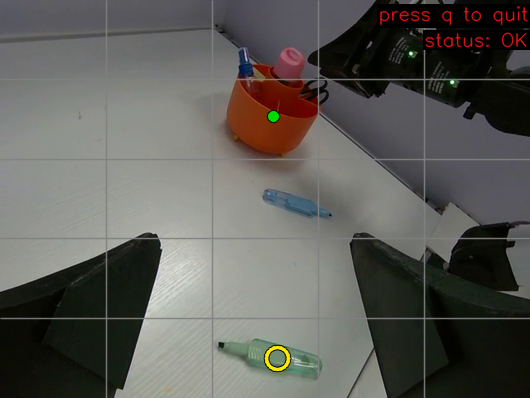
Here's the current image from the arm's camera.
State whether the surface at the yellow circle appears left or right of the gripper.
Right.
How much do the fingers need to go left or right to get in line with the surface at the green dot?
Right 0.6 inches.
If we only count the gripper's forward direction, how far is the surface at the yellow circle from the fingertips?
0.2 inches.
